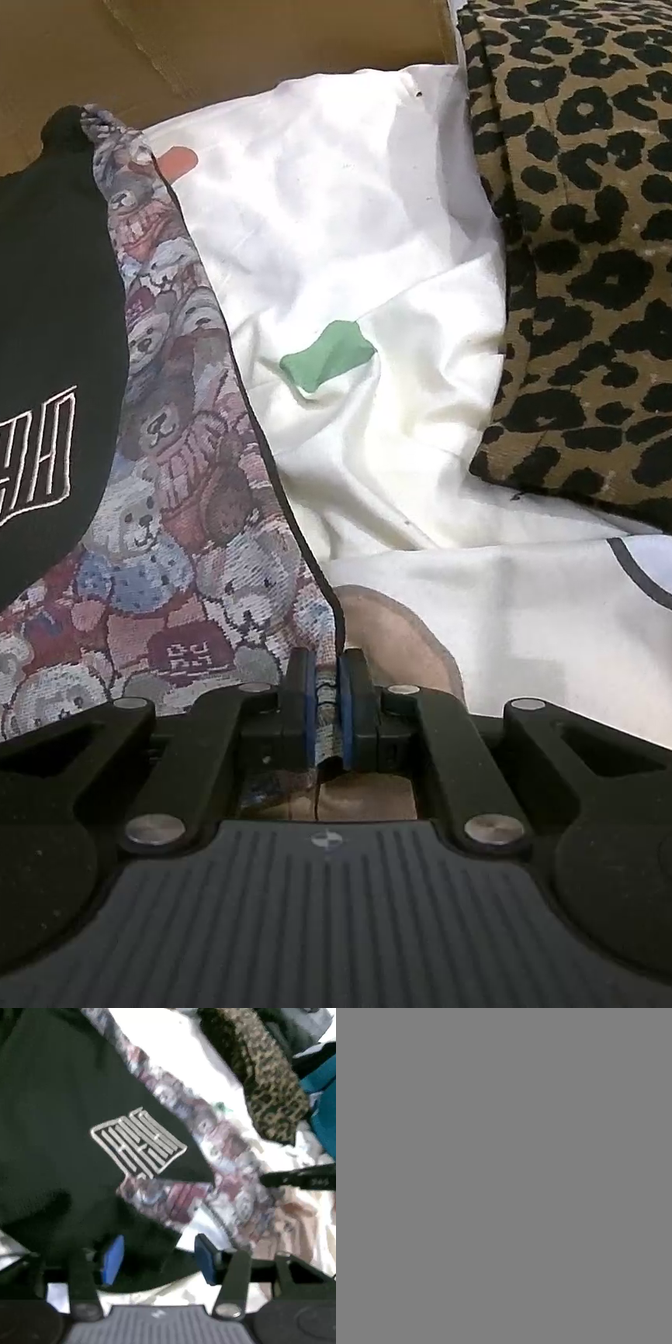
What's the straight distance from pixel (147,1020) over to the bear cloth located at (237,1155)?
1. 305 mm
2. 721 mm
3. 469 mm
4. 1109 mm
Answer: 1
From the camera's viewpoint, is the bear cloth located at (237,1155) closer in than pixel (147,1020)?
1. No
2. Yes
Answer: 2
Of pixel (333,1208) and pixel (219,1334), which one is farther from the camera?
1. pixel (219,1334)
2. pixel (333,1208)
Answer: 2
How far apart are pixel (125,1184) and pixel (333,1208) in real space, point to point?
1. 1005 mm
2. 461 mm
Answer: 2
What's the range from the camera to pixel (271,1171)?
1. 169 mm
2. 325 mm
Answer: 2
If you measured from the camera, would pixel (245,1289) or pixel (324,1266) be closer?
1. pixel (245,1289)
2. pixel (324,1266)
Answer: 1
